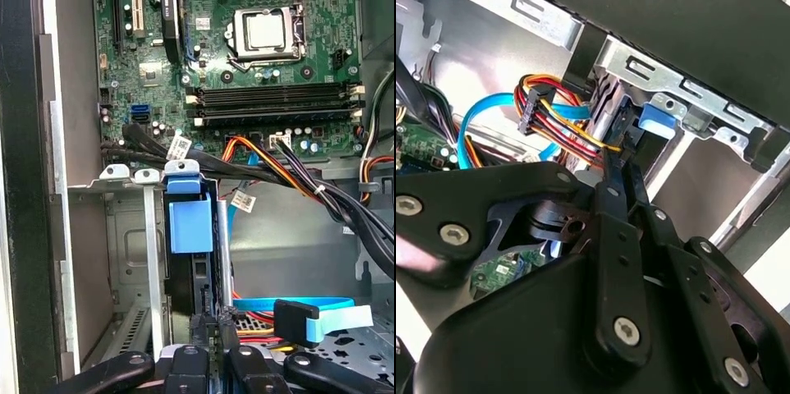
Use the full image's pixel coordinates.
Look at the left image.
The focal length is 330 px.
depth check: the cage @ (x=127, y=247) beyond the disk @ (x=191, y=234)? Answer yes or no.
yes

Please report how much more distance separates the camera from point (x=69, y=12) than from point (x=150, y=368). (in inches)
5.1in

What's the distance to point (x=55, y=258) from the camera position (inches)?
6.0in

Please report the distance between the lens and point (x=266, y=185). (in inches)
12.7in

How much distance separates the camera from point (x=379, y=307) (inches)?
11.9in

